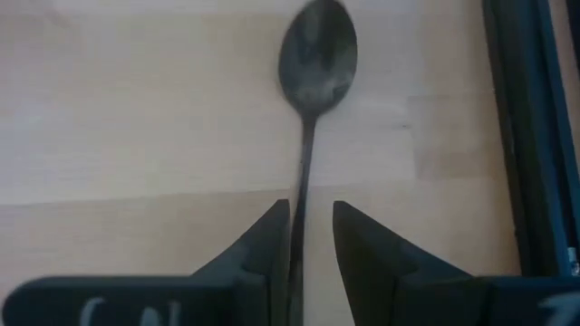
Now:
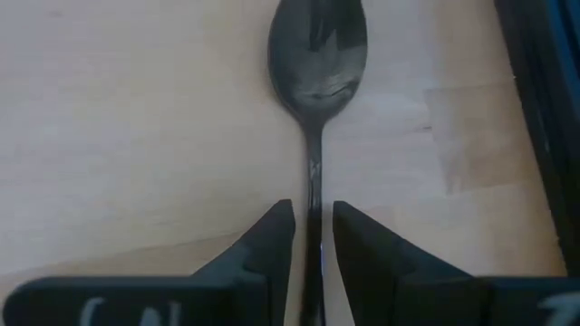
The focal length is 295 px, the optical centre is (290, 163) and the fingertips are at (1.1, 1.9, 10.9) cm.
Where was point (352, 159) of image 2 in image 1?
[342, 146]
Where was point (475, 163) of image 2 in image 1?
[445, 159]
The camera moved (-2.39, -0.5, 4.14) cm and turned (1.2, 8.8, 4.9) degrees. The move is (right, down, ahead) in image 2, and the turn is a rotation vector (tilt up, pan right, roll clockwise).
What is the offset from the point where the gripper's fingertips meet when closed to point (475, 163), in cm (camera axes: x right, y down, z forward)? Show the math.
Same point in image 1: (445, 159)
Lens distortion: small
Without the rotation = (445, 159) rotated by (-1.2, -8.8, -4.9) degrees = (391, 155)
Disparity in x = 391 - 475 = -84 px
Pixels from centre = 391 - 290 = 101 px
Depth = (focal length * move right - pixels from centre * move ahead) / disparity = (295 * (-2.39) - 101 * 4.14) / (-84) = (-705.05 - 418.14) / (-84) = -1123.19 / (-84) = 13.4 cm
Right of the camera = (x - centre x) * depth / focal length = (475 - 290) * 13.4 / 295 = 8.4 cm
Down from the camera = (y - centre y) * depth / focal length = (163 - 163) * 13.4 / 295 = 0.0 cm
From the fingertips = (right, down, depth) - fingertips = (8.4, 0.0, 13.4) - (1.1, 1.9, 10.9) = (7.3, -1.9, 2.5) cm
Between the fingers? no
